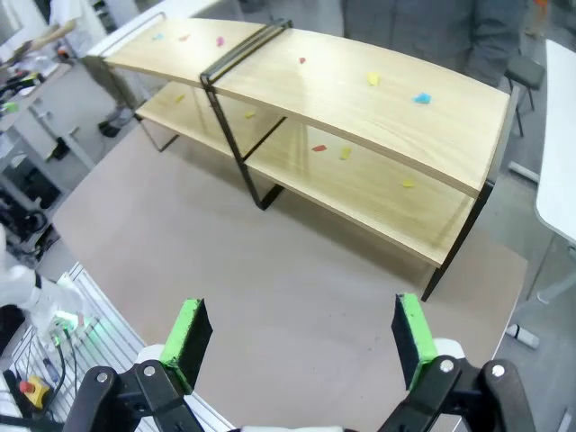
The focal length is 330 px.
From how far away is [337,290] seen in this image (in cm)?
61.8

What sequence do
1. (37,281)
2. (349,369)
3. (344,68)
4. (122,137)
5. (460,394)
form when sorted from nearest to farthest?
1. (460,394)
2. (344,68)
3. (349,369)
4. (37,281)
5. (122,137)

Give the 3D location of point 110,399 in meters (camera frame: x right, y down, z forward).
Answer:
(-0.055, 0.054, 0.079)

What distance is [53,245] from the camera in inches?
76.45

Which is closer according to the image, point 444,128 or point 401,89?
point 444,128

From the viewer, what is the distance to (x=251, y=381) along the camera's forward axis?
1.808 ft

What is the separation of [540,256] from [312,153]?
4.694 ft

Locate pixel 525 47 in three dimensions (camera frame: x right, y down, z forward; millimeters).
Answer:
(2425, -1796, 2348)

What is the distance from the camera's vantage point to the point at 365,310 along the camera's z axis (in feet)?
1.927

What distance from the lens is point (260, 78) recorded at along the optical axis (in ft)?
1.451

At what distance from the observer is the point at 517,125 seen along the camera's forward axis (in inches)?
66.66

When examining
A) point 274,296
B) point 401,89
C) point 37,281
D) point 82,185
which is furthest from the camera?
point 82,185

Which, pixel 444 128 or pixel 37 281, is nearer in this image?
pixel 444 128

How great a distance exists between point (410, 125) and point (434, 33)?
44.4 cm

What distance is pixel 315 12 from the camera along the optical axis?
2.833 meters

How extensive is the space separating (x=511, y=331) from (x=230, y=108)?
1382 millimetres

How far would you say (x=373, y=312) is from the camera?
58.3cm

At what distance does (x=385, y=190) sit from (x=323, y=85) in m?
0.210

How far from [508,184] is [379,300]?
1448 millimetres

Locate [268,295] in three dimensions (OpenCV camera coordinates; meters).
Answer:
(-0.040, 0.146, 0.636)

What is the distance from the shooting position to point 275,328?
0.598m

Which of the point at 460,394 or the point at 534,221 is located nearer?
the point at 460,394

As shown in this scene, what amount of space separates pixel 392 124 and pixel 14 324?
237.6 cm
